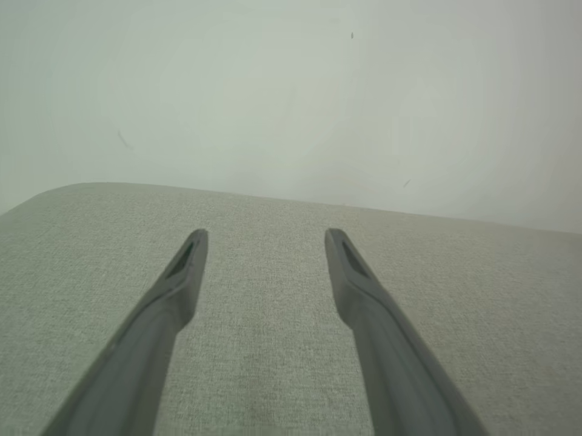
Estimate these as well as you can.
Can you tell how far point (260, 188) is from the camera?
The depth of point (260, 188) is 23.5 in.

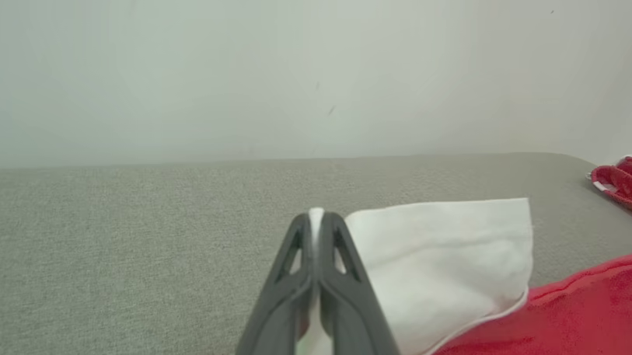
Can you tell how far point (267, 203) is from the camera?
The depth of point (267, 203) is 12.3 in.

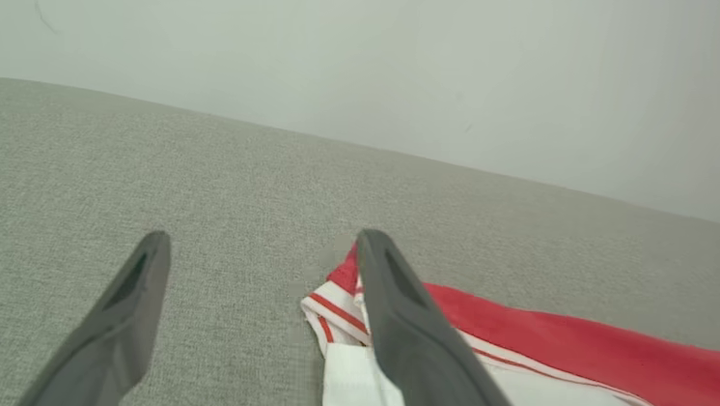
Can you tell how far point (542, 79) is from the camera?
The depth of point (542, 79) is 26.4 in.

